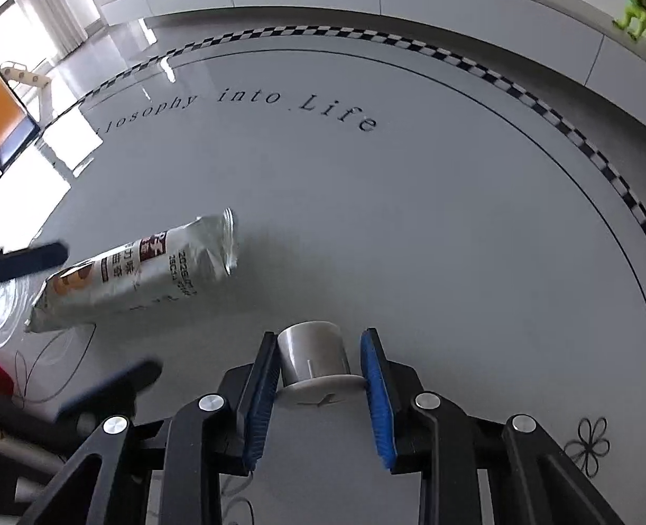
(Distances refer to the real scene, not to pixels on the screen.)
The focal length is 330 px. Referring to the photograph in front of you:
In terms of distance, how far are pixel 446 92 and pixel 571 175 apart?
0.345 feet

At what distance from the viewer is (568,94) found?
0.79m

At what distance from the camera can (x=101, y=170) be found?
8.27 inches

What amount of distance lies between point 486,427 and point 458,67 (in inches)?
10.07

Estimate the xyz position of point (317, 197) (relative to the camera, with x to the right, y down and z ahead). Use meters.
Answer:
(-0.003, -0.034, 0.168)

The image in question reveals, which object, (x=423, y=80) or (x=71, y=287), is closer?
(x=71, y=287)

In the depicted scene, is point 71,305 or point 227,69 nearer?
point 71,305

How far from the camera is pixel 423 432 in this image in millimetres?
71

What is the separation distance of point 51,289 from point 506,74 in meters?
1.24

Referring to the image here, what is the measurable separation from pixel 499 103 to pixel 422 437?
224 mm

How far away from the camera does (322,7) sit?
0.85m

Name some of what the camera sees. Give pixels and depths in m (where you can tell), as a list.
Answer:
- green toy dinosaur [640, 7]
- small white paper cup [313, 354]: 0.101 m

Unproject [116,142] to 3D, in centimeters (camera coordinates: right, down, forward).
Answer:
(-17.8, -10.4, 22.4)

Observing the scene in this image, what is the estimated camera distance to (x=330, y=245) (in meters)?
0.15

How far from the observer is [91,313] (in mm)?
133

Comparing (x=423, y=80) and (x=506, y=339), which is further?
(x=423, y=80)

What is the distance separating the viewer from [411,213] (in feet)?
0.52

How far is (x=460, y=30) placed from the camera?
69.8 cm
